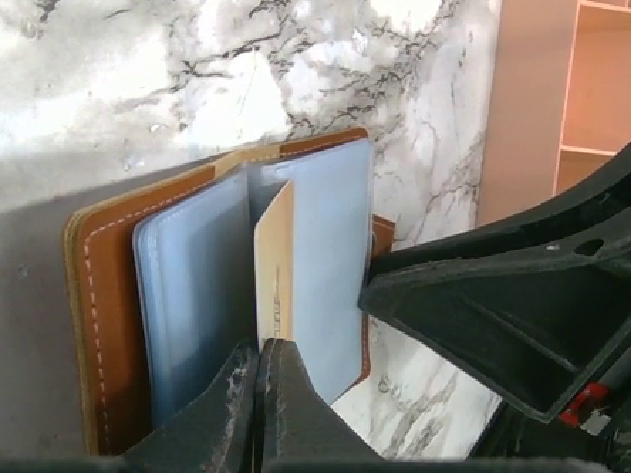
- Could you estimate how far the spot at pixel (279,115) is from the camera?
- 0.194 m
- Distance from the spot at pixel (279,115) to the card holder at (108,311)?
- 0.104 m
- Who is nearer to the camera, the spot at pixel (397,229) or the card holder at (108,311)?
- the card holder at (108,311)
